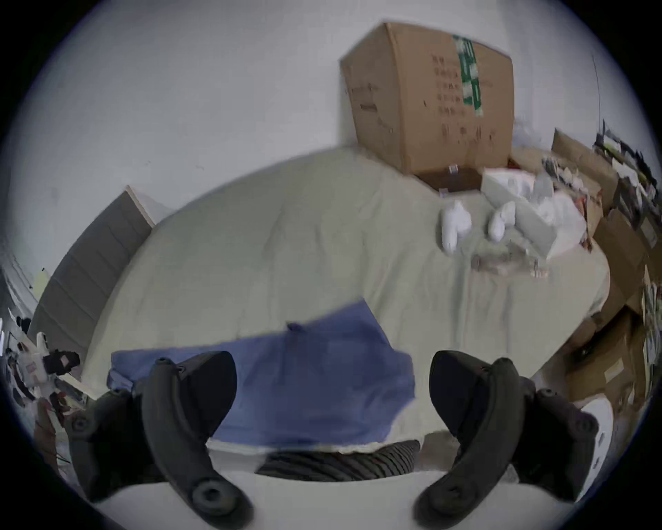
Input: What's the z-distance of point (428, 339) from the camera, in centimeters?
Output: It's roughly 23.4 cm from the lens.
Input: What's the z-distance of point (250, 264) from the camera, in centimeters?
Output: It's roughly 42.1 cm from the lens.
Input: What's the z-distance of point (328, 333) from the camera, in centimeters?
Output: It's roughly 27.4 cm from the lens.
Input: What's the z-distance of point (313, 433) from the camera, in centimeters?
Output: It's roughly 17.8 cm from the lens.
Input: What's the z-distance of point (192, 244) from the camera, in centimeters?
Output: It's roughly 57.9 cm from the lens.
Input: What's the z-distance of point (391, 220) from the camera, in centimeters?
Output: It's roughly 41.8 cm from the lens.
